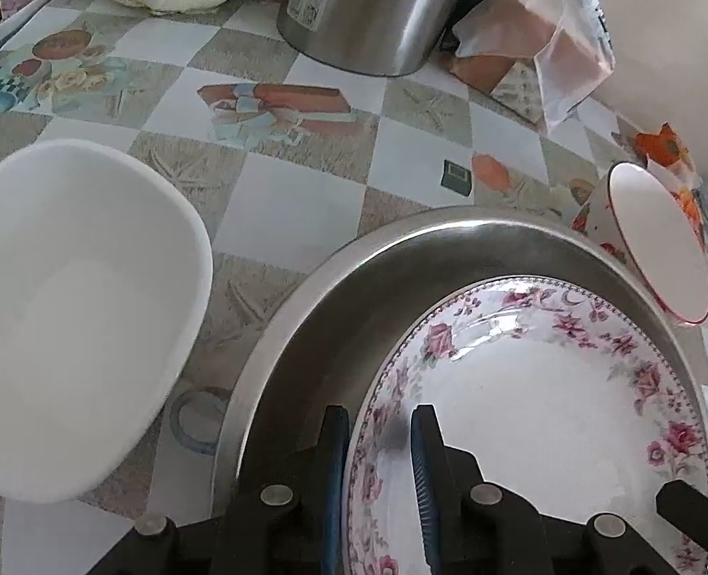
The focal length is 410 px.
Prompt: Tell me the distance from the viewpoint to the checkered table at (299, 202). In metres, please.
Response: It's about 0.204m away.

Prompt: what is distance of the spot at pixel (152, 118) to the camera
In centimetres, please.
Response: I'd say 20.1cm.

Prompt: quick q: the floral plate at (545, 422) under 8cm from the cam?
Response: Nope

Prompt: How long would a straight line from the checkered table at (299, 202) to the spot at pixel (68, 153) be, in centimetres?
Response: 11.6cm or so.

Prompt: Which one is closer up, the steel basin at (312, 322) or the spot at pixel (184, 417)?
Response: I'd say the steel basin at (312, 322).

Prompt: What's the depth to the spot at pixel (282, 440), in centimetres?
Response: Around 10.9cm.

